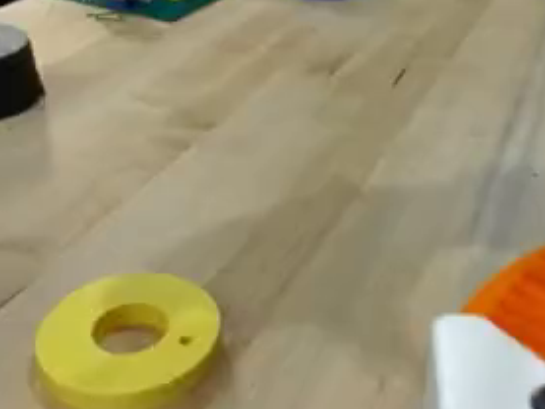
> What distance is the surface at (191, 81) from the camera at?
A) 109.6 cm
B) 181.4 cm
C) 66.3 cm
C) 66.3 cm
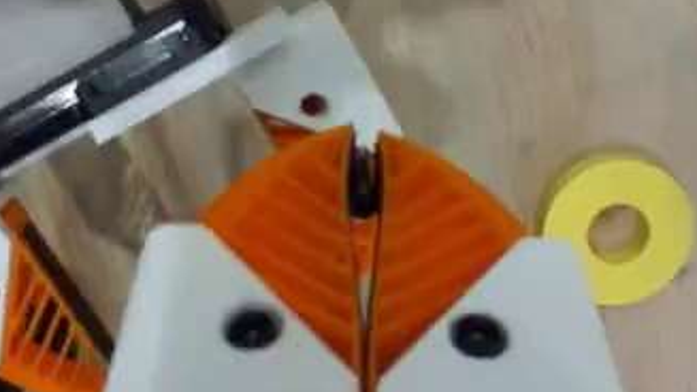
> What distance is the surface at (474, 309) from the camera at?
A) 9.1 cm
B) 14.3 cm
C) 34.7 cm
D) 22.2 cm
B) 14.3 cm
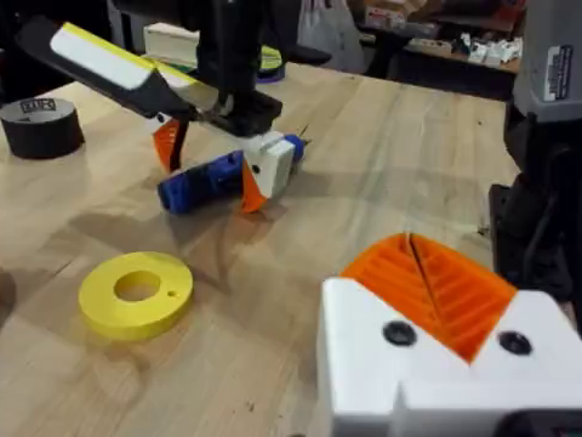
> What distance is the surface at (285, 262) from the camera at?
A) 78.2 cm
B) 42.8 cm
B) 42.8 cm
